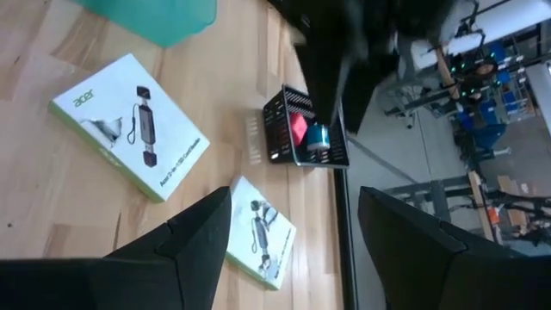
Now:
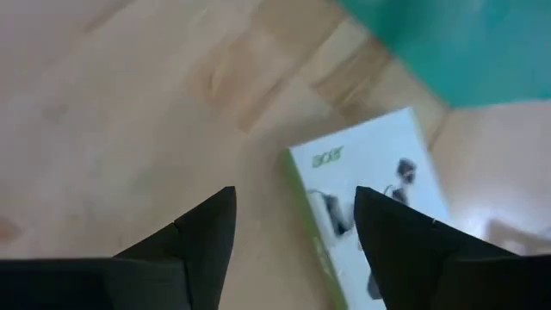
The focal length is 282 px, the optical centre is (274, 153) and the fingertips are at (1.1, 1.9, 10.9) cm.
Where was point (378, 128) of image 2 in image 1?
[113, 71]
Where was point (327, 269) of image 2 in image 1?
[117, 163]
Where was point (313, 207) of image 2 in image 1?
[89, 131]
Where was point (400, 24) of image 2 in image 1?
out of view
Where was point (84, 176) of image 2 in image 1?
out of view
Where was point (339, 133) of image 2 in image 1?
[85, 81]
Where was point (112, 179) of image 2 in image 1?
out of view
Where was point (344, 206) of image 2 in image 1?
[111, 124]
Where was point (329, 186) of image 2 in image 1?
[94, 115]
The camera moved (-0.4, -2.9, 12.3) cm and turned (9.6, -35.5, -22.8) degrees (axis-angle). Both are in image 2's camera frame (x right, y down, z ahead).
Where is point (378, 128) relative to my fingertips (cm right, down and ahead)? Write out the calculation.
Match in image 1: (113, 71)
Lens distortion: small
Corrected for the turn = (113, 71) rotated by (-9.6, 35.5, 22.8) degrees = (329, 111)
Parallax in x = 329 − 378 = -49 px
Pixels from centre = 329 − 274 = 55 px
Depth = (focal length × move right − pixels from centre × move ahead) / parallax = (282 × (-0.4) − 55 × 12.3) / (-49) = (-112.8 − 676.5) / (-49) = -789.3 / (-49) = 16.1 cm
Right of the camera = (x − centre x) × depth / focal length = (378 − 274) × 16.1 / 282 = 5.9 cm
Down from the camera = (y − centre y) × depth / focal length = (128 − 153) × 16.1 / 282 = -1.4 cm
Offset = (right, down, depth) − fingertips = (5.9, -1.4, 16.1) − (1.1, 1.9, 10.9) = (4.8, -3.3, 5.2) cm
Between the fingers? no
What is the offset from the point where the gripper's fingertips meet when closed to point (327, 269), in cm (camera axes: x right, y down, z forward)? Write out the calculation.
Match in image 1: (117, 163)
Lens distortion: small
Corrected for the turn = (117, 163) rotated by (-9.6, 35.5, 22.8) degrees = (300, 185)
Parallax in y = 185 − 269 = -84 px
Pixels from centre = 185 − 153 = 32 px
Depth = (focal length × move down − pixels from centre × move ahead) / parallax = (282 × (-2.9) − 32 × 12.3) / (-84) = (-817.8 − 393.6) / (-84) = -1211.4 / (-84) = 14.4 cm
Right of the camera = (x − centre x) × depth / focal length = (327 − 274) × 14.4 / 282 = 2.7 cm
Down from the camera = (y − centre y) × depth / focal length = (269 − 153) × 14.4 / 282 = 5.9 cm
Offset = (right, down, depth) − fingertips = (2.7, 5.9, 14.4) − (1.1, 1.9, 10.9) = (1.6, 4.0, 3.5) cm
Between the fingers? no
